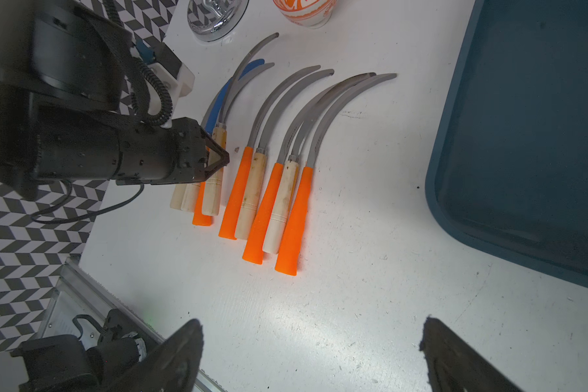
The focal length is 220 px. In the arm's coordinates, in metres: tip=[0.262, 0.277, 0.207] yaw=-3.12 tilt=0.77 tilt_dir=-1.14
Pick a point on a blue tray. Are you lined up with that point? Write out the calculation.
Blue tray: at (512, 176)
Where the gripper would land if it went straight down: (353, 281)
Offset right in the image ≈ 0.170 m
Offset up in the image ≈ 0.108 m
Image right, in the arm's axes = (cos(yaw), sin(yaw)) = (cos(-3.12), sin(-3.12)) = (-1.000, -0.022)
Image up, in the arm's axes = (-sin(yaw), cos(yaw)) = (0.022, -1.000)
Move = offset right * image right + offset up * image up = 0.170 * (-1.000, -0.022) + 0.108 * (0.022, -1.000) = (-0.168, -0.112) m
Target = tip + move = (0.262, 0.277) + (-0.168, -0.112) = (0.094, 0.165) m
Distance to move = sqrt((-0.168)^2 + (-0.112)^2) = 0.202 m
Lined up (within 0.02 m)? 0.202 >= 0.02, so no
